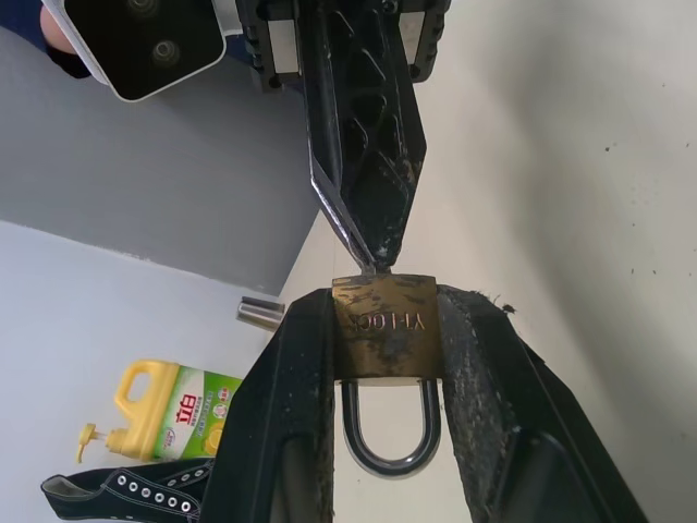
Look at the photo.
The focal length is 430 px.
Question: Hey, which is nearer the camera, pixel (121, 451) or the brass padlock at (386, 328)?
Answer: brass padlock at (386, 328)

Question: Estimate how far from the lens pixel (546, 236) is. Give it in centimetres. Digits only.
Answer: 19.0

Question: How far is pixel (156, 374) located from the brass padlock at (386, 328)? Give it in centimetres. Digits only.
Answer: 73.4

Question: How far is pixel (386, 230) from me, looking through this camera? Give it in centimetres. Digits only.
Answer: 10.2

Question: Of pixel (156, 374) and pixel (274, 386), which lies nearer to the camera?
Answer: pixel (274, 386)

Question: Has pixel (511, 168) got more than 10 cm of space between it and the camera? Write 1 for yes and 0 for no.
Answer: 1

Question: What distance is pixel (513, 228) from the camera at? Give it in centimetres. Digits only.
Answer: 21.4

